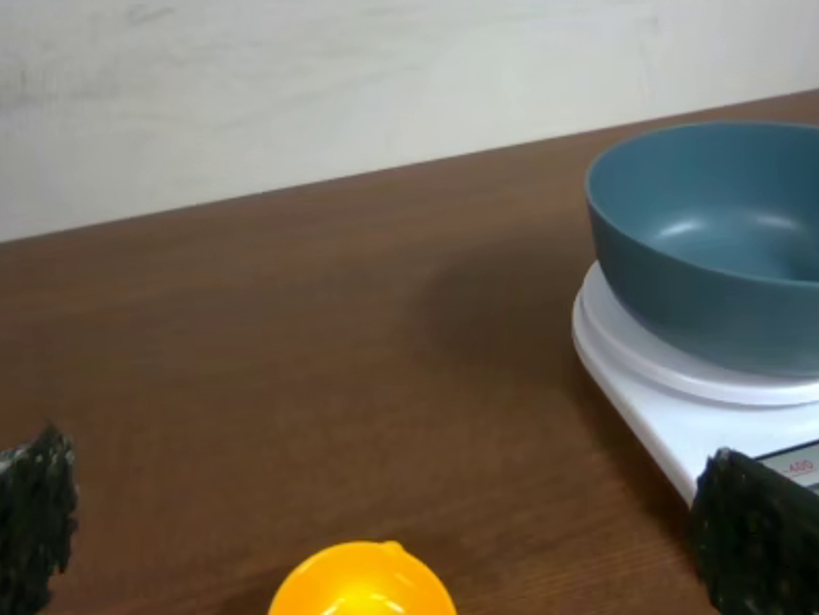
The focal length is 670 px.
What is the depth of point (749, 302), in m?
0.259
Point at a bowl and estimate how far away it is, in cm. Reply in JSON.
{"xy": [795, 236], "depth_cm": 37.0}
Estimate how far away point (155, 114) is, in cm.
57.4
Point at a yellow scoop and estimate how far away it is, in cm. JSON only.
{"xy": [364, 576], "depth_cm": 24.6}
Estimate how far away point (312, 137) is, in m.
0.613
